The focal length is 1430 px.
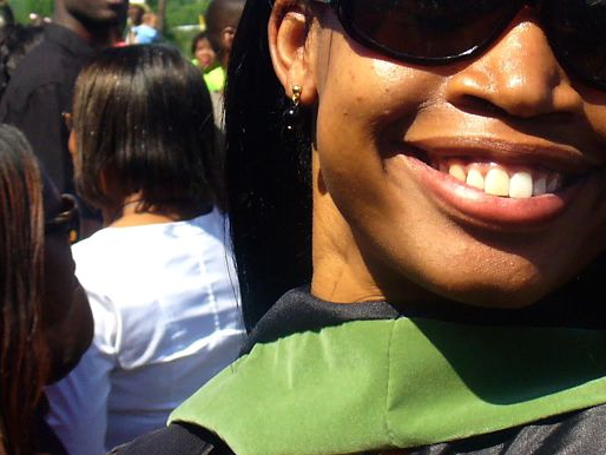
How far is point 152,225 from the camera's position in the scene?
140 inches

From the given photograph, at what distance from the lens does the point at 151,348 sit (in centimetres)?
334

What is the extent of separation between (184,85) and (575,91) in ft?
8.08

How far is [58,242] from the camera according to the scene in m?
2.74

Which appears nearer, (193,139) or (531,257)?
(531,257)

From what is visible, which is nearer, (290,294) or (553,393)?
(553,393)

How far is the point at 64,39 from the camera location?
5.80m

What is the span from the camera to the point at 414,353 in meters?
1.46

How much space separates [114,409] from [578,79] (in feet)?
7.35

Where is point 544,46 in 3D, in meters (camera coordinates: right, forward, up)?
(0.23, 1.32, 0.17)

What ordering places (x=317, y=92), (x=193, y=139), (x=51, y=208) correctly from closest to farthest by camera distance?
(x=317, y=92), (x=51, y=208), (x=193, y=139)

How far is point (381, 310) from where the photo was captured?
1515 millimetres

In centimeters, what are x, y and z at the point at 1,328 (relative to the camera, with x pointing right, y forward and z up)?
(-52, 249, -17)

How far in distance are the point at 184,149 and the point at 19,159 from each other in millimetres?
1084

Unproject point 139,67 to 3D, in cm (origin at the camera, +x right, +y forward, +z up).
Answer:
(-42, 373, 42)

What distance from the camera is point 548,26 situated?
4.33 ft

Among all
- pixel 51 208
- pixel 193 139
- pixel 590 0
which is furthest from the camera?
pixel 193 139

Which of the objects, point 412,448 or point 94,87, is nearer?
point 412,448

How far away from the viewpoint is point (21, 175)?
8.38 feet

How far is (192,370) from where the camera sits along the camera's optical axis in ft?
11.2

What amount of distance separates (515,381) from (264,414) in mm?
312

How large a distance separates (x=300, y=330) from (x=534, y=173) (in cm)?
39

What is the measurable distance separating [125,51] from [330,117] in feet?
8.01
